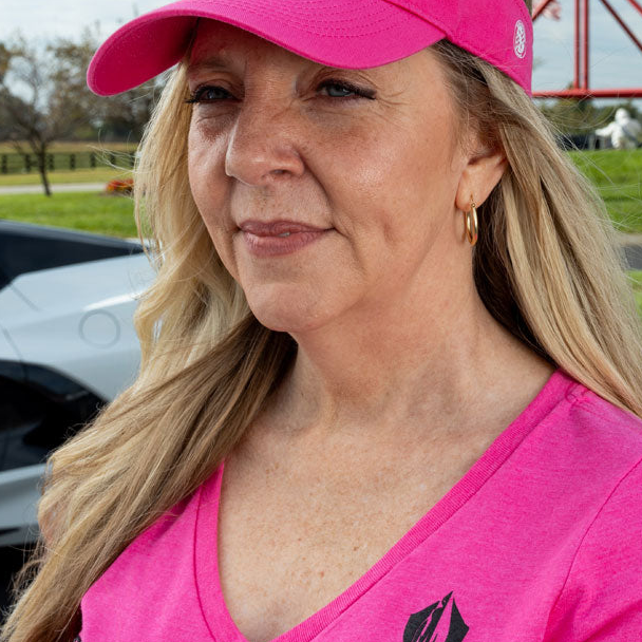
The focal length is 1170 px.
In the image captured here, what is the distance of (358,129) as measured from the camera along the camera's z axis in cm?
144

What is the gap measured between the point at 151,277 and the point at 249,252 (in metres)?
3.04

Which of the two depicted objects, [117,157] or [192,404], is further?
[117,157]

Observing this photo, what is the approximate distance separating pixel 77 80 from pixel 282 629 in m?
30.0

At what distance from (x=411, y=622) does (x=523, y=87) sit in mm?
746

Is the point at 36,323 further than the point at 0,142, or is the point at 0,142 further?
the point at 0,142

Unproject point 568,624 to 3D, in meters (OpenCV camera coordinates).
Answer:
(0.25, 0.31, 1.19)

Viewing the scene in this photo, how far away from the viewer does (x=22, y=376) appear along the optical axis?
4.46m

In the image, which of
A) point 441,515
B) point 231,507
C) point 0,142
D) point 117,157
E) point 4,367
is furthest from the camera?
point 0,142

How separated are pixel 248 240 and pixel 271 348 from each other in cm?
44

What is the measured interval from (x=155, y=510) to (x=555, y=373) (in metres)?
0.59

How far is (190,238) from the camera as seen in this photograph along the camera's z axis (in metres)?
1.93

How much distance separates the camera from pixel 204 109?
5.19 ft

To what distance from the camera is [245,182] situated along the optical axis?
4.88ft

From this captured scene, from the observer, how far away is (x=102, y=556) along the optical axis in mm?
1631

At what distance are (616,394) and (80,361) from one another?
3.29m

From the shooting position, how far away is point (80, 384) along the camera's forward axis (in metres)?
4.54

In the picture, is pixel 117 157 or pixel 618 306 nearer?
pixel 618 306

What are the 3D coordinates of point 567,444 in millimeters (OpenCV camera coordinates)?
(295, 147, 1393)

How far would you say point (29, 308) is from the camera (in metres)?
4.66

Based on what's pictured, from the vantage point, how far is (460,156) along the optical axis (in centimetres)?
156

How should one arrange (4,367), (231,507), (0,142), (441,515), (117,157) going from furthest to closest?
(0,142)
(4,367)
(117,157)
(231,507)
(441,515)

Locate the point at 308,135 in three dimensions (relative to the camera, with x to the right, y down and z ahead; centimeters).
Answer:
(-1, -23, 145)
